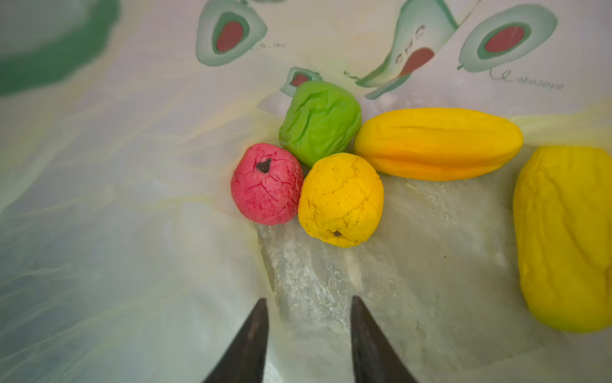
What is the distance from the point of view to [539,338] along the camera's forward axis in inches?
5.82

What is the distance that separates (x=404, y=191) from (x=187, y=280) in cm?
22.7

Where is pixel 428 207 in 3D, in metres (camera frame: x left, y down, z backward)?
(-0.109, 0.018, -0.193)

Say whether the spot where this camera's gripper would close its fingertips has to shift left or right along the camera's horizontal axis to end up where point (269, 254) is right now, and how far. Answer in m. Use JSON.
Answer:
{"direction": "left", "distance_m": 0.036}

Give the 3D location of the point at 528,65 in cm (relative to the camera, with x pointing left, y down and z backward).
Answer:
(-16.7, -8.6, -16.2)

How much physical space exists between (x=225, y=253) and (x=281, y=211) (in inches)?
3.25

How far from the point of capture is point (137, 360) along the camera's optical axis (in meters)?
0.197

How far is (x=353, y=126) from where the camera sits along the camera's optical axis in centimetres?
18.8

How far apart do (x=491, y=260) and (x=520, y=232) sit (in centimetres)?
2.9

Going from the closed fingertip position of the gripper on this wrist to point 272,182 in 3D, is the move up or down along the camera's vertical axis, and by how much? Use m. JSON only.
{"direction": "up", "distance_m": 0.053}

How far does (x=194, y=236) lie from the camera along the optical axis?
23.1 cm

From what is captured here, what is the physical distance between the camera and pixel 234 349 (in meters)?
0.066

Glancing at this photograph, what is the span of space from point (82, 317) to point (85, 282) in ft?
0.109

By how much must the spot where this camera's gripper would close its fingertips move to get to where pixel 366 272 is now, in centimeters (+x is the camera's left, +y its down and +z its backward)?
(-5.1, 1.9, -9.0)

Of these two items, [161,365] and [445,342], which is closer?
[445,342]

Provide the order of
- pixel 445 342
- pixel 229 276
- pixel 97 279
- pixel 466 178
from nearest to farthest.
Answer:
pixel 445 342 → pixel 466 178 → pixel 229 276 → pixel 97 279

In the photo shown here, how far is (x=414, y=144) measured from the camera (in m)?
0.172

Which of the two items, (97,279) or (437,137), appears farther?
(97,279)

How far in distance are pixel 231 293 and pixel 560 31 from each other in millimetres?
305

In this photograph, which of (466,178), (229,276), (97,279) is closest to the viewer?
(466,178)

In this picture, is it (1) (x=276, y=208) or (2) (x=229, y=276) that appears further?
(2) (x=229, y=276)

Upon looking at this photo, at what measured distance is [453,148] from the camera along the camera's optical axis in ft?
0.540

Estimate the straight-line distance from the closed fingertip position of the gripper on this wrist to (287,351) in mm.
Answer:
112

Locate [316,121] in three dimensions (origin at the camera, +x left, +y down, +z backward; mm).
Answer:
(-8, -51, -180)

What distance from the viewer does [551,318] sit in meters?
0.135

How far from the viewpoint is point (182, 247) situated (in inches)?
9.03

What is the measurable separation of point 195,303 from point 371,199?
0.615 ft
